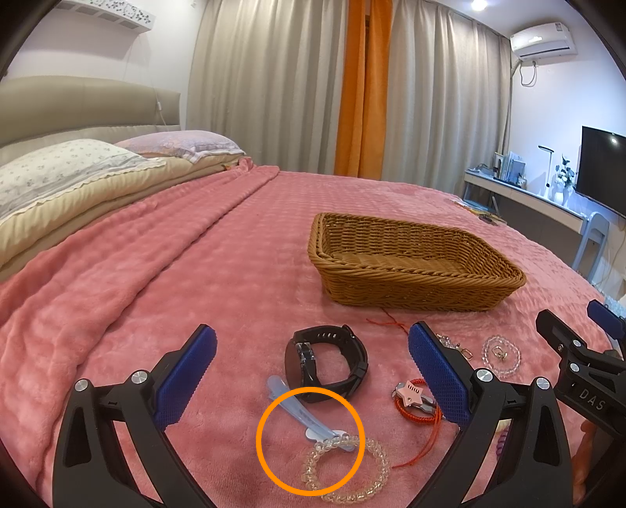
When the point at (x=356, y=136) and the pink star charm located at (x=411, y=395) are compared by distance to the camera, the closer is the pink star charm located at (x=411, y=395).
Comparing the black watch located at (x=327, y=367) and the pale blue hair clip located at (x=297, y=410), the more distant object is the black watch.
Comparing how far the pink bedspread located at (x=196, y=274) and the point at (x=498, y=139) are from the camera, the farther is the point at (x=498, y=139).
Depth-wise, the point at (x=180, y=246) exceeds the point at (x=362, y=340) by 4.7 inches.
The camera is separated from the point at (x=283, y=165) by 75.3 inches.
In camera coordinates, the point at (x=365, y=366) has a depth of 6.5 inches.
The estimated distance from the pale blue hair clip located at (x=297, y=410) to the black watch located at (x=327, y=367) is 2.0 inches.
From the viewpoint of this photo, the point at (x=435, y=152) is 71.2 inches away.
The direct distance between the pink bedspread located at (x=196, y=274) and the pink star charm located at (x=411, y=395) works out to 11.0 inches.
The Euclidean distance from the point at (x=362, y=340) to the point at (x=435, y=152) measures 85.4 inches.
